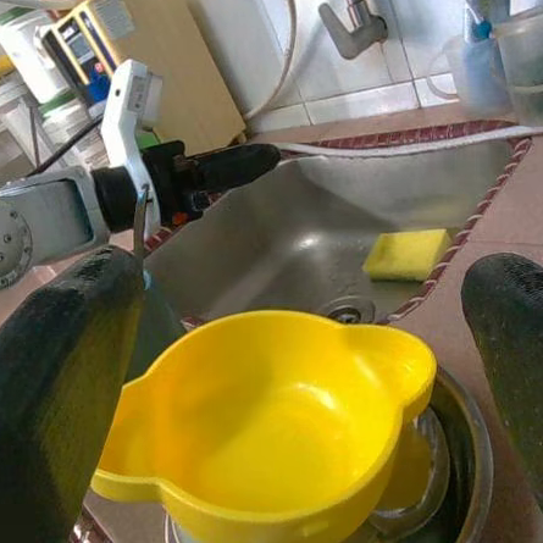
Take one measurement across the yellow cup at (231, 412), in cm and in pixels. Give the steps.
Physical size ≈ 11.0 cm
Endpoints: (135, 380), (391, 466)
Size in the image = sqrt((391 - 135)^2 + (466 - 380)^2) = 270 px
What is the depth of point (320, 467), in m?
0.212
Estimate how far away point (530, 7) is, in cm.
47.7
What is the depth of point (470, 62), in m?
0.482
